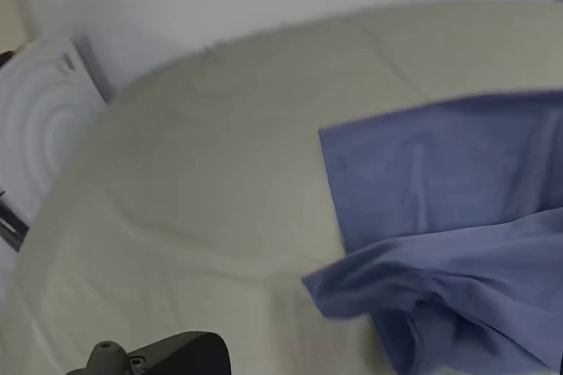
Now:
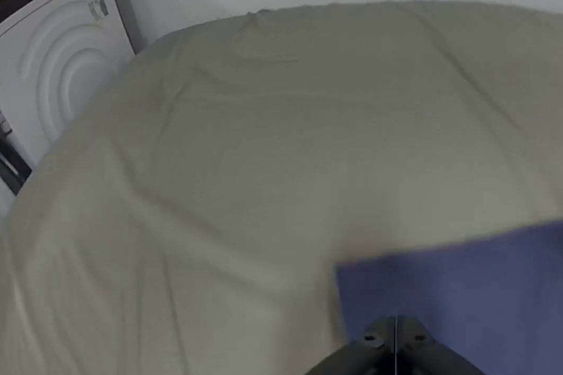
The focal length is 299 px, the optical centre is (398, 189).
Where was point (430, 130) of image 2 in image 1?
[362, 124]
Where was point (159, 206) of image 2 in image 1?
[153, 222]
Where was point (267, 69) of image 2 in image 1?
[228, 97]
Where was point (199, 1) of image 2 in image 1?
[158, 43]
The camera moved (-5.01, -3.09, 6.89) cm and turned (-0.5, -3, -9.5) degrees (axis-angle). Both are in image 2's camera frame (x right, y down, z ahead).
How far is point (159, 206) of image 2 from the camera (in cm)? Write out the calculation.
In image 1: (153, 222)
Lens distortion: too large to triangulate
Depth ≈ 26.7 cm
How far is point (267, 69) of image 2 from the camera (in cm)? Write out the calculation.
In image 1: (228, 97)
Lens distortion: too large to triangulate
Depth ≈ 51.5 cm
